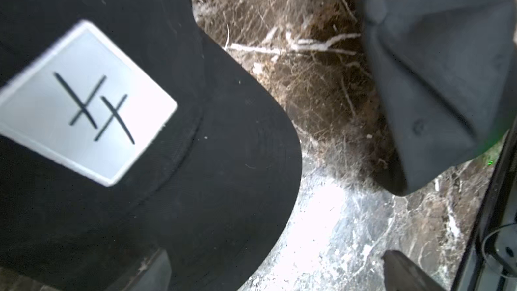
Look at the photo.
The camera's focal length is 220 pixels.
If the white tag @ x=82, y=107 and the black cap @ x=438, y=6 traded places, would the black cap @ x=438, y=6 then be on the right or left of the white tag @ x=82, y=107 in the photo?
left

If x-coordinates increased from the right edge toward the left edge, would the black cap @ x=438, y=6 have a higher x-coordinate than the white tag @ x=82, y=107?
no

